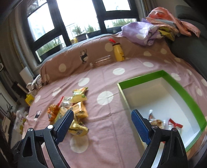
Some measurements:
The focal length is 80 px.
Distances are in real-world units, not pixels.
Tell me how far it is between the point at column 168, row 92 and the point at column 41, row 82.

About 92.5 centimetres, straight-line.

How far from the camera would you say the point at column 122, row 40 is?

It's 51.2 centimetres away.

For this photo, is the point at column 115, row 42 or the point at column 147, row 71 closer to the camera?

Looks like the point at column 147, row 71.

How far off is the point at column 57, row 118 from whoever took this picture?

Maybe 25.7 centimetres.

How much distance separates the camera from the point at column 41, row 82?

Somewhere near 59.8 centimetres.

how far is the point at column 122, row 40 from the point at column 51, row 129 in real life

I'd say 63.5 centimetres.

